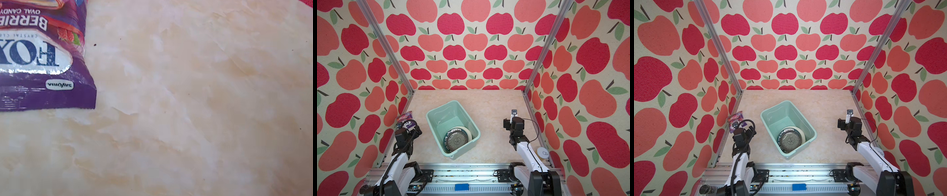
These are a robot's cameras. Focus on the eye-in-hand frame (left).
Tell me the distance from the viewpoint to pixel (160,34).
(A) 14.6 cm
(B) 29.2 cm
B
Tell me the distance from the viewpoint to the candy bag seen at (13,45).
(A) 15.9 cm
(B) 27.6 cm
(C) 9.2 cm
A
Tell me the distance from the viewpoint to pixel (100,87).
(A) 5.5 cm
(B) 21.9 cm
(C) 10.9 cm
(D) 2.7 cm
B
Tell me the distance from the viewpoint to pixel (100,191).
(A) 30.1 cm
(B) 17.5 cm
B
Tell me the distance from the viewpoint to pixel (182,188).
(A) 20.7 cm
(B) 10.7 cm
A
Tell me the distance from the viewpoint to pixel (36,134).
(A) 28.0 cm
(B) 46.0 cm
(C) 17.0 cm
C
